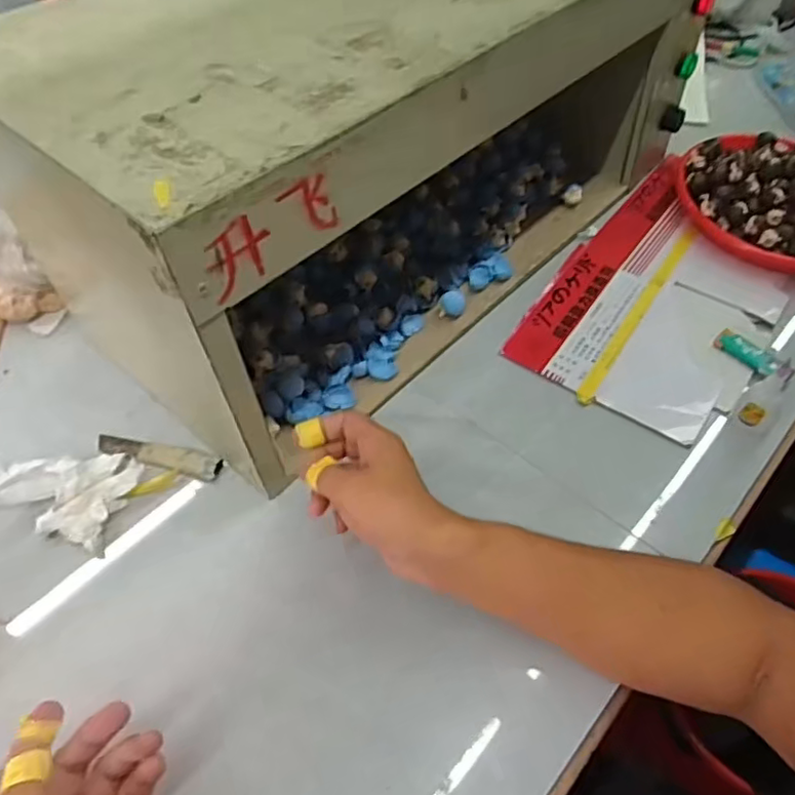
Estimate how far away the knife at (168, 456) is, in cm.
57.7
